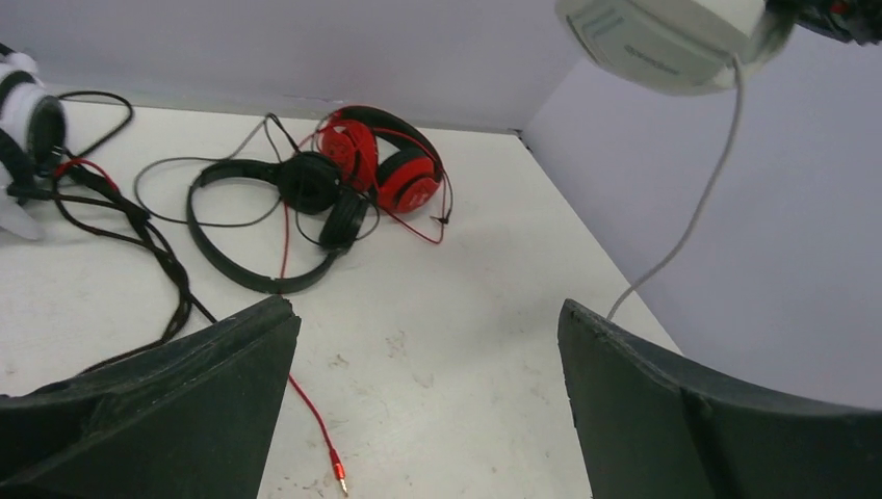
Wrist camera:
[request] Which half of the photo would you search to find the black headphones near x=304, y=179, left or right?
[reply] left
[request] Which half of a mirrored copy of this photo contains the black headphones near x=304, y=179, right or left?
[reply] right
